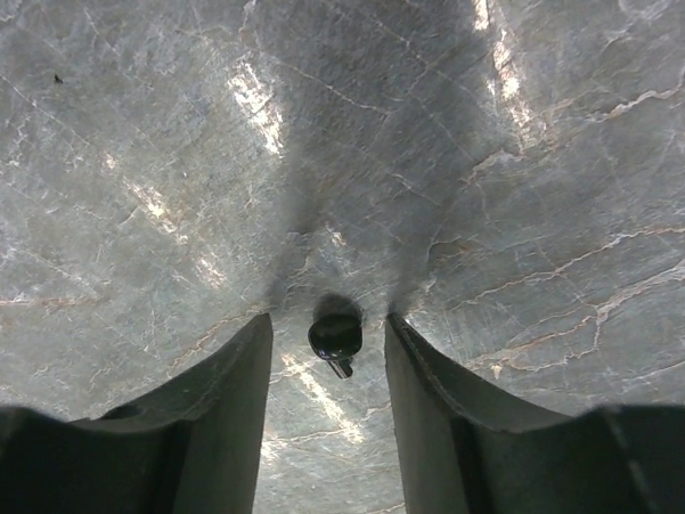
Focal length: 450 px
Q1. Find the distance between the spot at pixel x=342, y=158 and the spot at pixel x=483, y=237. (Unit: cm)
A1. roughly 5 centimeters

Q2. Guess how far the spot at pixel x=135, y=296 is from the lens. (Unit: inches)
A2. Close to 6 inches.

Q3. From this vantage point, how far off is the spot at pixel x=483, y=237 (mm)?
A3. 128 millimeters, roughly.

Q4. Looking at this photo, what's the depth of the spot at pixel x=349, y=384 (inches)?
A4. Somewhere near 7 inches.

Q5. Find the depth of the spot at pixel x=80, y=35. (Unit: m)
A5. Roughly 0.11 meters from the viewpoint.

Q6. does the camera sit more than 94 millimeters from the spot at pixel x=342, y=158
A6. Yep

